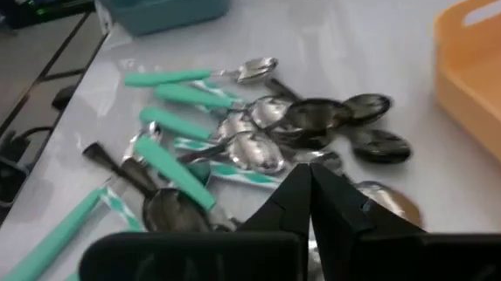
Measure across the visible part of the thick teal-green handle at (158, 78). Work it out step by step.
Physical size ≈ 10.7 cm
Edges: (124, 80), (209, 76)
Size in the image = √((209 − 124)² + (80 − 76)²) = 85 px
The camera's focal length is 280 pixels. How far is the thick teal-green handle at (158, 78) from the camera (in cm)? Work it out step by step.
Distance = focal length × physical size / size in the image = 280 × 10.7 / 85 = 35.2 cm
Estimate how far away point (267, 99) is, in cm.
29.7
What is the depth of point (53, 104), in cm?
41.4
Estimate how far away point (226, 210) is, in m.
0.240
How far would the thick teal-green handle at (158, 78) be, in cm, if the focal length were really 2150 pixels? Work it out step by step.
Distance = focal length × physical size / size in the image = 2150 × 10.7 / 85 = 270.6 cm
